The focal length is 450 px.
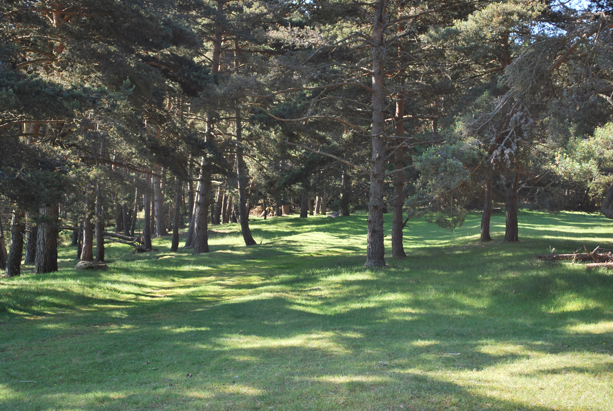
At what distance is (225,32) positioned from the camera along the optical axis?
70.0 ft

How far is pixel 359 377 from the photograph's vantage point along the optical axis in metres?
5.21

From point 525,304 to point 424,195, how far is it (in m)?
4.21

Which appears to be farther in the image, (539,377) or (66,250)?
(66,250)

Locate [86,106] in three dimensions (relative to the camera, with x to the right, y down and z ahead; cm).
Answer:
(-452, -203, 925)

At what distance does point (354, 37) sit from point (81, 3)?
7.94 metres

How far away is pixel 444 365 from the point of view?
5.69 metres

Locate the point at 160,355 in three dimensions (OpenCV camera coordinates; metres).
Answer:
(-2.21, 2.27, 6.82)

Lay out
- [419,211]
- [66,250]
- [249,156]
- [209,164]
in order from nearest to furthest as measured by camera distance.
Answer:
[419,211] < [209,164] < [249,156] < [66,250]

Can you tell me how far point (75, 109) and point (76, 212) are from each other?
13.5 ft

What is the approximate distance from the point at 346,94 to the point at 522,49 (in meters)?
6.70

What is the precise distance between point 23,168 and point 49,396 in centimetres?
574

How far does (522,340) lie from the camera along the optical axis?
270 inches

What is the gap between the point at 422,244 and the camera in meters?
26.2

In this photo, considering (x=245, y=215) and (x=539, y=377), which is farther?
(x=245, y=215)

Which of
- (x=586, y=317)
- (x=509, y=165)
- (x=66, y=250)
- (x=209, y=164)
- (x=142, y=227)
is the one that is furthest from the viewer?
(x=142, y=227)

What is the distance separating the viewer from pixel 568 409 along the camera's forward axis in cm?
406

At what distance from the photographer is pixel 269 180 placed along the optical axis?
81.1 ft

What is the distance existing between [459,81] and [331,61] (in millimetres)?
5237

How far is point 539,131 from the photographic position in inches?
432

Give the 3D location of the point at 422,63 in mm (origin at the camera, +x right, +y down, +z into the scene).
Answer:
(3535, -4347, 13734)

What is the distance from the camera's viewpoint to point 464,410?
161 inches

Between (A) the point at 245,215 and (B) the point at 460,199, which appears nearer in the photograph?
(B) the point at 460,199
